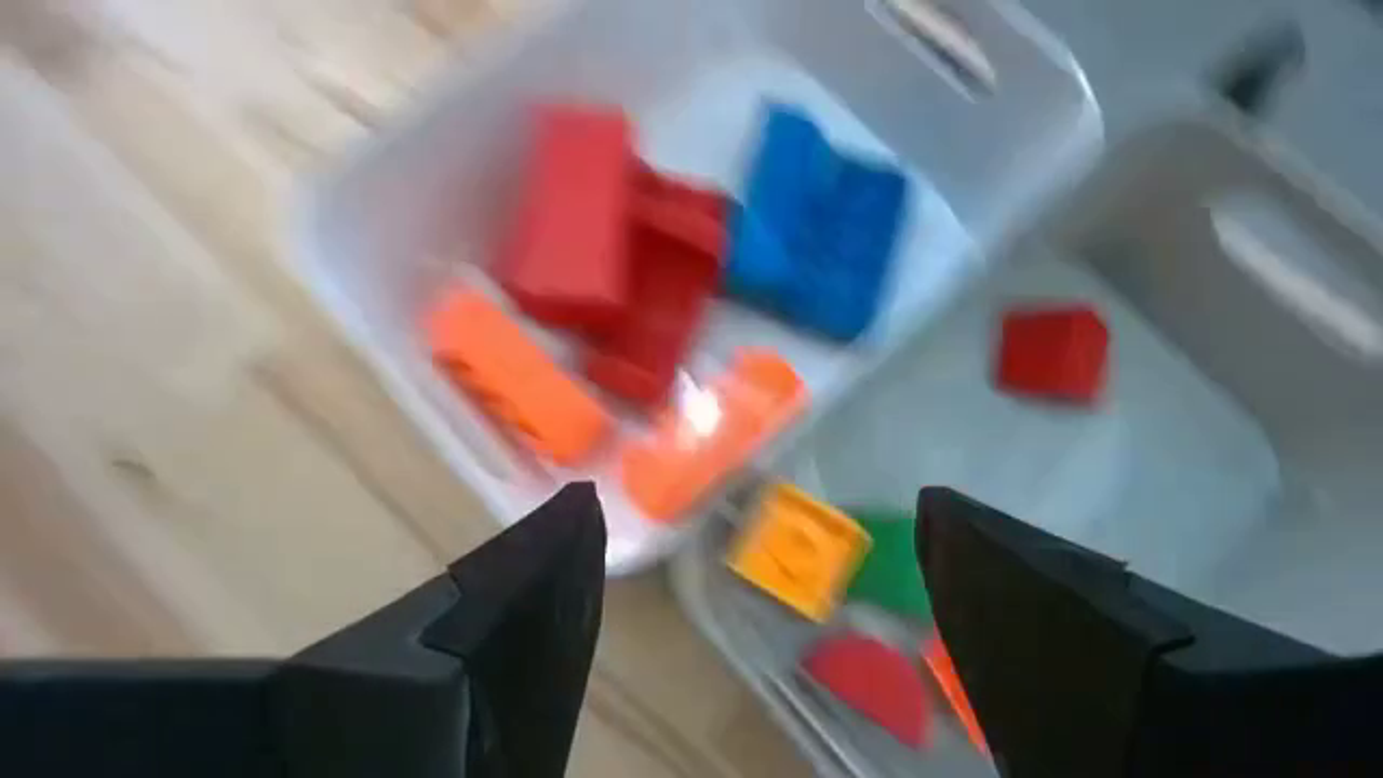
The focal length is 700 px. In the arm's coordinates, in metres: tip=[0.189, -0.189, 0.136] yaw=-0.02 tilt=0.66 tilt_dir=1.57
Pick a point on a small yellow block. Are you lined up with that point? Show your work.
Small yellow block: pixel (800, 550)
Spot straight below the gripper: (738, 561)
Offset right in the picture ≈ 0.019 m
Offset up in the picture ≈ 0.004 m
Picture right, in the arm's axes = (cos(yaw), sin(yaw)) = (cos(-0.02), sin(-0.02)) = (1.000, -0.020)
Picture up, in the arm's axes = (-sin(yaw), cos(yaw)) = (0.020, 1.000)
Move = offset right * picture right + offset up * picture up = 0.019 * (1.000, -0.020) + 0.004 * (0.020, 1.000) = (0.019, 0.004) m
Target = tip + move = (0.189, -0.189) + (0.019, 0.004) = (0.208, -0.185) m
Distance to move = sqrt(0.019^2 + 0.004^2) = 0.019 m
Lined up (within 0.02 m)? 0.019 < 0.02, so yes
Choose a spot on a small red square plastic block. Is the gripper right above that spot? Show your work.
Small red square plastic block: pixel (1053, 349)
Spot straight below the gripper: (738, 561)
Offset right in the picture ≈ 0.111 m
Offset up in the picture ≈ 0.073 m
Picture right, in the arm's axes = (cos(yaw), sin(yaw)) = (cos(-0.02), sin(-0.02)) = (1.000, -0.020)
Picture up, in the arm's axes = (-sin(yaw), cos(yaw)) = (0.020, 1.000)
Move = offset right * picture right + offset up * picture up = 0.111 * (1.000, -0.020) + 0.073 * (0.020, 1.000) = (0.112, 0.071) m
Target = tip + move = (0.189, -0.189) + (0.112, 0.071) = (0.301, -0.118) m
Distance to move = sqrt(0.112^2 + 0.071^2) = 0.133 m
Lined up (within 0.02 m)? 0.133 >= 0.02, so no
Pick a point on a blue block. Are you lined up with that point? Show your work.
Blue block: pixel (817, 219)
Spot straight below the gripper: (738, 561)
Offset right in the picture ≈ 0.027 m
Offset up in the picture ≈ 0.112 m
Picture right, in the arm's axes = (cos(yaw), sin(yaw)) = (cos(-0.02), sin(-0.02)) = (1.000, -0.020)
Picture up, in the arm's axes = (-sin(yaw), cos(yaw)) = (0.020, 1.000)
Move = offset right * picture right + offset up * picture up = 0.027 * (1.000, -0.020) + 0.112 * (0.020, 1.000) = (0.029, 0.111) m
Target = tip + move = (0.189, -0.189) + (0.029, 0.111) = (0.218, -0.078) m
Distance to move = sqrt(0.029^2 + 0.111^2) = 0.115 m
Lined up (within 0.02 m)? 0.115 >= 0.02, so no
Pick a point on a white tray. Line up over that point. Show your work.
White tray: pixel (683, 61)
Spot straight below the gripper: (738, 561)
Offset right in the picture ≈ -0.020 m
Offset up in the picture ≈ 0.181 m
Picture right, in the arm's axes = (cos(yaw), sin(yaw)) = (cos(-0.02), sin(-0.02)) = (1.000, -0.020)
Picture up, in the arm's axes = (-sin(yaw), cos(yaw)) = (0.020, 1.000)
Move = offset right * picture right + offset up * picture up = -0.020 * (1.000, -0.020) + 0.181 * (0.020, 1.000) = (-0.016, 0.181) m
Target = tip + move = (0.189, -0.189) + (-0.016, 0.181) = (0.173, -0.008) m
Distance to move = sqrt((-0.016)^2 + 0.181^2) = 0.182 m
Lined up before moving (within 0.02 m)? 0.182 >= 0.02, so no
